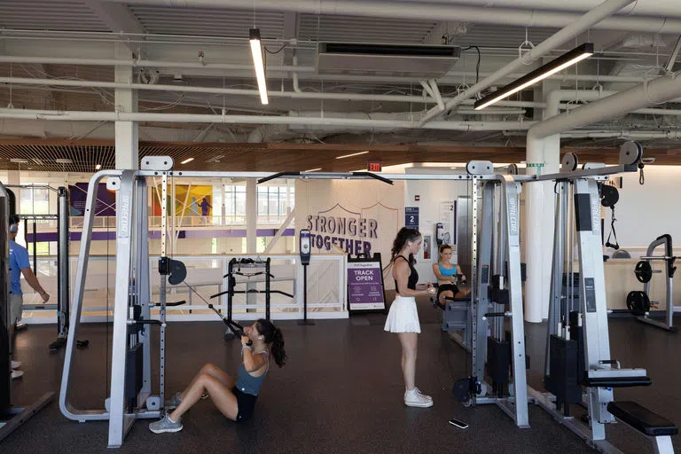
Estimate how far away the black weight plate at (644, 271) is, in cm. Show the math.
Edge pixels: (643, 260), (643, 283)
Real size ≈ 34.8 cm
Size in pixels = 283 - 260 = 23 px
Focal length ≈ 560 px
Depth = focal length · real size / size in pixels = 560 · 34.8 / 23 = 847.3 cm
